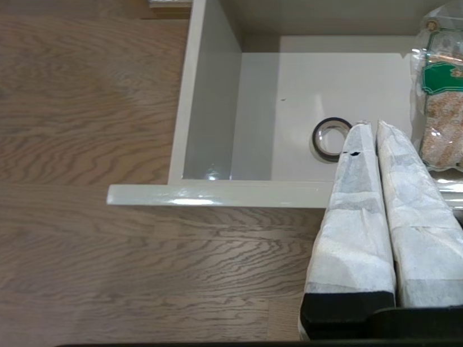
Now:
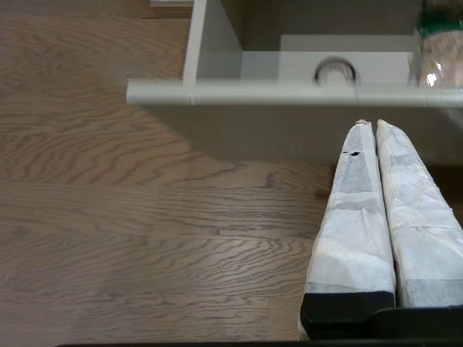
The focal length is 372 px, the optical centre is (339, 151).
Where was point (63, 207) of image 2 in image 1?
[63, 208]
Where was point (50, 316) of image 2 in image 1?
[51, 317]
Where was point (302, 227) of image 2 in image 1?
[303, 228]
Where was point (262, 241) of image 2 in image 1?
[262, 242]
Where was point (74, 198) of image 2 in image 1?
[73, 199]
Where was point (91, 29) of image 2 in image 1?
[90, 28]
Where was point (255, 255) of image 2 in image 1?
[255, 256]
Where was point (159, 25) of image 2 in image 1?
[158, 25]
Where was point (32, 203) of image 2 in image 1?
[32, 204]
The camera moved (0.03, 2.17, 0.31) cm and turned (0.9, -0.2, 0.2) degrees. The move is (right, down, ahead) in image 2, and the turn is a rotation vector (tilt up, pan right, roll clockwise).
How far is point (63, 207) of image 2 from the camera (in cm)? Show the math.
Match in image 1: (63, 208)
Lens distortion: small
Without the rotation = (63, 208) rotated by (-0.9, 0.2, -0.2) degrees = (65, 215)
Disparity in y = 215 - 207 = 8 px, too small to triangulate
Depth by eye ~ 94.4 cm
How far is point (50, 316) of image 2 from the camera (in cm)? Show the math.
Match in image 1: (51, 317)
Lens distortion: small
Without the rotation = (51, 317) rotated by (-0.9, 0.2, -0.2) degrees = (52, 325)
Disparity in y = 325 - 316 = 9 px, too small to triangulate
Depth by eye ~ 87.2 cm
